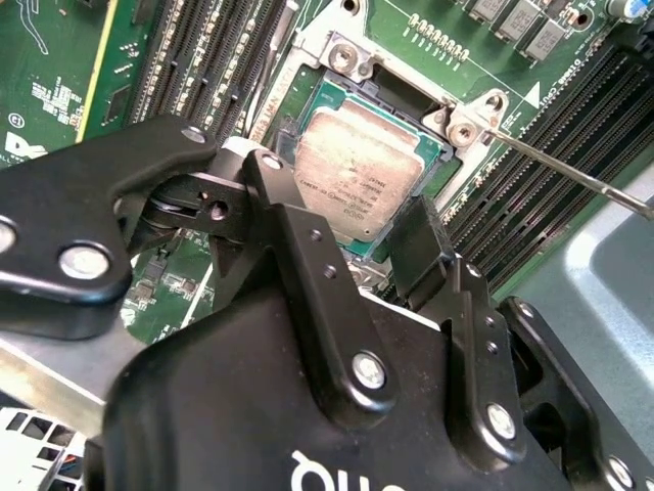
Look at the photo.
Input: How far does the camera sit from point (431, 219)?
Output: ~138 millimeters
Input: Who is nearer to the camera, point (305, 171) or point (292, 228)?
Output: Point (292, 228)
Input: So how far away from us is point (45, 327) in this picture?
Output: ~58 millimeters
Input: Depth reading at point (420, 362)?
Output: ~83 millimeters
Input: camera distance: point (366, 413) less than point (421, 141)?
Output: Yes
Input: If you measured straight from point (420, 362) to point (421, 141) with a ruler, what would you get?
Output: ~82 millimeters
